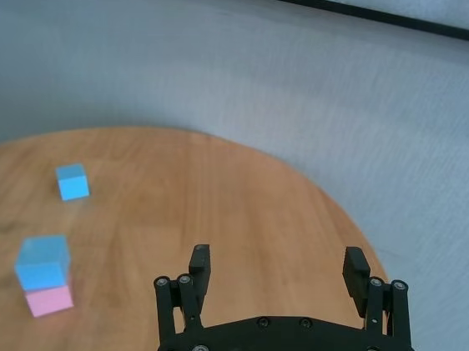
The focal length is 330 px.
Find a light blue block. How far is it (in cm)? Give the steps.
Pixel: (43, 258)
Edge pixels: (39, 237), (45, 288)
Apparent span = √((45 − 39)² + (288 − 237)²) = 51 px
True span ≈ 4.1 cm
Depth = focal length × true span / apparent span = 330 × 4.1 / 51 = 26.5 cm
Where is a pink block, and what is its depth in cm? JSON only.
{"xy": [46, 300], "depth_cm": 27.4}
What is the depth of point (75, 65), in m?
0.639
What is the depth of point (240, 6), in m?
0.468
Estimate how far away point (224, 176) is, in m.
0.492
